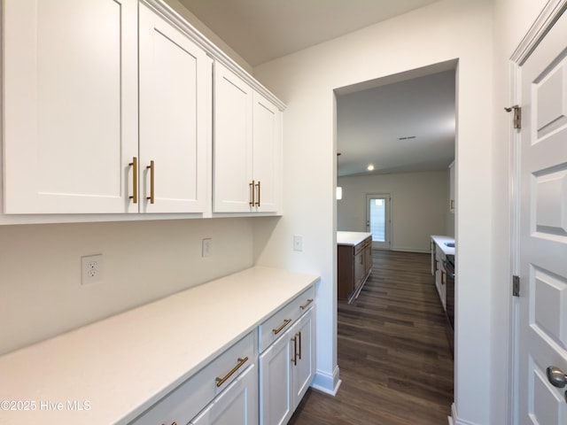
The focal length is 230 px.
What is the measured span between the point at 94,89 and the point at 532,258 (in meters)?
1.75

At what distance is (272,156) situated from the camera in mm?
1803

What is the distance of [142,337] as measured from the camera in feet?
3.08

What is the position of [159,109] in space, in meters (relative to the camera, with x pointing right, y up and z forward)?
(-0.54, 0.45, 1.01)

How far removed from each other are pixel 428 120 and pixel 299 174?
8.55 ft

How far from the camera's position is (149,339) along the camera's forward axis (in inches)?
36.4

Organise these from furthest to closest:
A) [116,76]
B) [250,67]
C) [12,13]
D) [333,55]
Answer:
[250,67] → [333,55] → [116,76] → [12,13]

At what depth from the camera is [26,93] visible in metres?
0.66

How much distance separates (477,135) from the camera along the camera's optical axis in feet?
4.46

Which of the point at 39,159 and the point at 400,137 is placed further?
the point at 400,137

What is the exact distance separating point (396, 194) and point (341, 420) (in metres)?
7.35

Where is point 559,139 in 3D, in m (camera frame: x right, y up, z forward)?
(0.92, 0.24, 0.77)

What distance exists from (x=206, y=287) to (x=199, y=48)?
1.39 metres

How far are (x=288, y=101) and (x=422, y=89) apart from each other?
1.60 meters

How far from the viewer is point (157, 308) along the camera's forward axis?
1.22 m

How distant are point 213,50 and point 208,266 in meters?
1.34

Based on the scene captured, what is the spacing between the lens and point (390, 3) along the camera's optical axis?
1.45 metres

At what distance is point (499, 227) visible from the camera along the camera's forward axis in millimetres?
1218

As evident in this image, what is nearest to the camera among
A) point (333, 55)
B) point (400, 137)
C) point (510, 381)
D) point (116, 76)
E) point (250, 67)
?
point (116, 76)

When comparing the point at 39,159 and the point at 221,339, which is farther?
the point at 221,339

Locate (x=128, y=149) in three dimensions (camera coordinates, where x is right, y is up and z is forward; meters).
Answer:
(-0.60, 0.24, 0.90)

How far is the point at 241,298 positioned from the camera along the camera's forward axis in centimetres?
134

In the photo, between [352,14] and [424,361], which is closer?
[352,14]
